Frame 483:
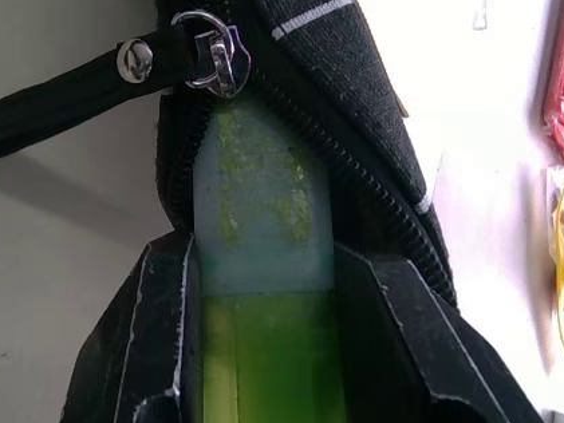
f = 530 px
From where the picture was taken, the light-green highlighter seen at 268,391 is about 8.6 cm away.
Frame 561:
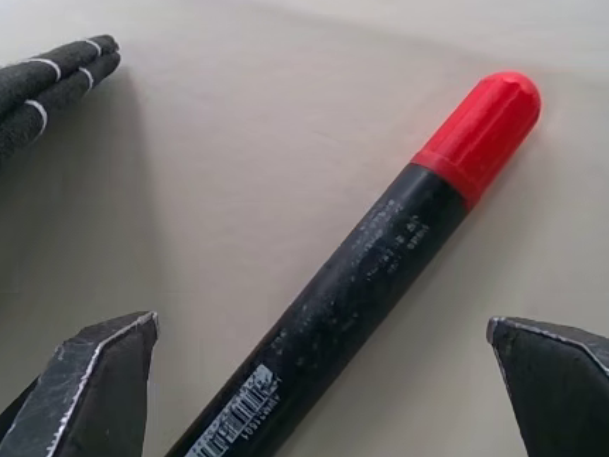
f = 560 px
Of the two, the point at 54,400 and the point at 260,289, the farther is the point at 260,289.
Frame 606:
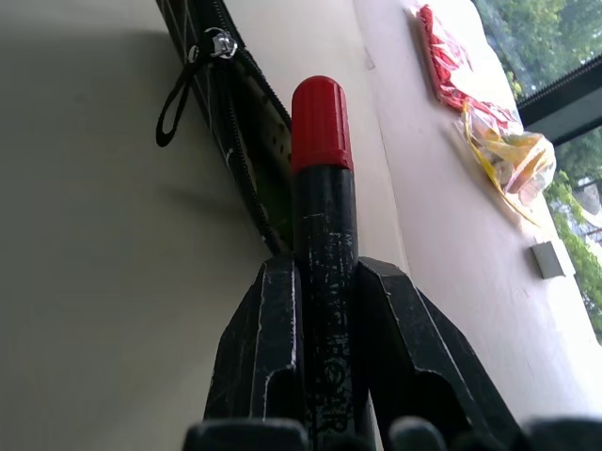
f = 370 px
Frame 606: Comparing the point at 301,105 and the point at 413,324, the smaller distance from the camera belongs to the point at 413,324.
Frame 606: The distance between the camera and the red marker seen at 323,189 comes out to 9.7 cm.
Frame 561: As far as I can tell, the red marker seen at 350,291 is 11.9 cm from the camera.
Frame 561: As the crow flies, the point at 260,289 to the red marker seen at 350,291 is 2.4 cm.
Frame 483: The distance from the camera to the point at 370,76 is 9.9 cm.
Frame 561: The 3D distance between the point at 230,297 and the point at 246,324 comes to 0.7 cm.
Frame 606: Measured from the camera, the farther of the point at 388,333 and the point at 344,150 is the point at 344,150.
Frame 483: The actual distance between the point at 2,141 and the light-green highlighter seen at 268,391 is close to 6.8 cm.
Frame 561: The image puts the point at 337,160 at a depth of 13.6 cm.
